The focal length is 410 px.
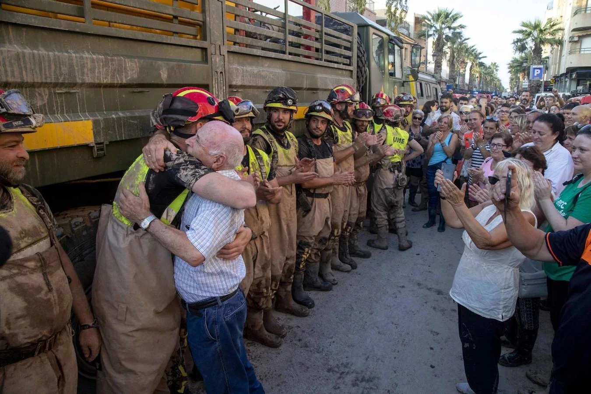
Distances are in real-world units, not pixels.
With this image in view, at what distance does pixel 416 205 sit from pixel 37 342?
735 centimetres

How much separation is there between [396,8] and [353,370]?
26.7 metres

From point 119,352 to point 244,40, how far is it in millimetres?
2610

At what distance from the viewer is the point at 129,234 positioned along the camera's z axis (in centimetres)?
221

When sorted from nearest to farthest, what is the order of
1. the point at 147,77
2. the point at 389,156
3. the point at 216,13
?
the point at 147,77 < the point at 216,13 < the point at 389,156

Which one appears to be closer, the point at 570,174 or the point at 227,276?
the point at 227,276

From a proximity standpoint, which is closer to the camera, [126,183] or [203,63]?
[126,183]

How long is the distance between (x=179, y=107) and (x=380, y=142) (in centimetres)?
323

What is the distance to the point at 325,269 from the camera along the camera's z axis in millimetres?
4785

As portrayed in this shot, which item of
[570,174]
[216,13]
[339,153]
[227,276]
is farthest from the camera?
[339,153]

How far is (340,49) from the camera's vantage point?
217 inches

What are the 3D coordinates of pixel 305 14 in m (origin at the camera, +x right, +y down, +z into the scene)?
(0.13, -2.24, 5.02)

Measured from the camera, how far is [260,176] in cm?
324

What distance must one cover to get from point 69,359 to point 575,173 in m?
4.50

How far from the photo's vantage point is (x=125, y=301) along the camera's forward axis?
2234 millimetres

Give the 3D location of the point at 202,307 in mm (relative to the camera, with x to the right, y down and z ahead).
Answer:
(-471, 557, 2064)

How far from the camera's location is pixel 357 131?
5.57 meters

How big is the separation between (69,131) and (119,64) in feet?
1.73

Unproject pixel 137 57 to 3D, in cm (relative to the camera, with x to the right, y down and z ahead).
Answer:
(-101, -89, 261)

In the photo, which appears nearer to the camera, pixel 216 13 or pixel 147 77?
pixel 147 77

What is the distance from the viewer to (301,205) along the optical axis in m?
4.23

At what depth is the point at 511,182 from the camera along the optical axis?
1.97 meters

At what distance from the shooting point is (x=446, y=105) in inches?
348
